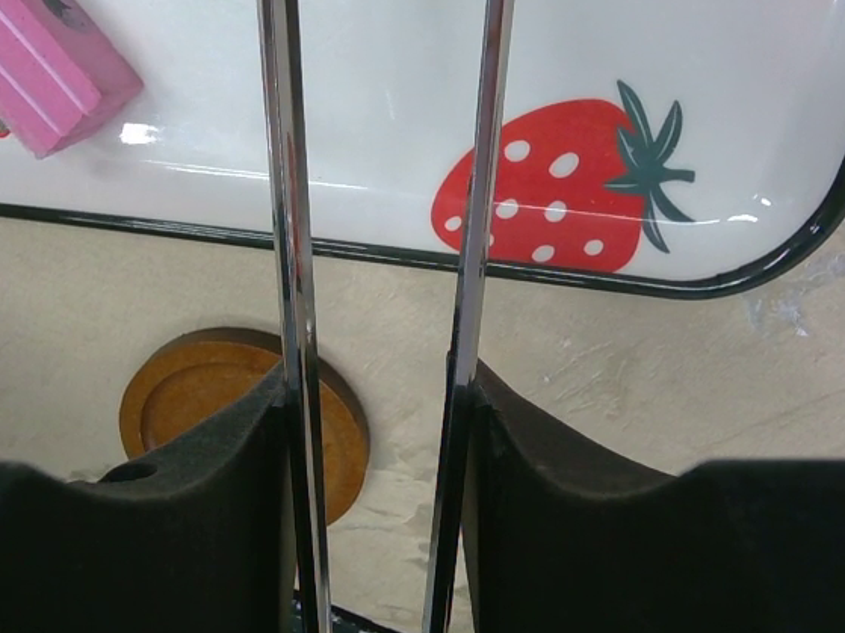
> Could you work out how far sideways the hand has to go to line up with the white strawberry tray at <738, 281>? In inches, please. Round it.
Right: 5 inches
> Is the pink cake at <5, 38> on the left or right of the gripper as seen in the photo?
Left
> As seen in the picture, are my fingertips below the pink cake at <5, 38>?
Yes
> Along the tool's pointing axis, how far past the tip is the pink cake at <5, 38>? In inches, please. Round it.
About 3 inches
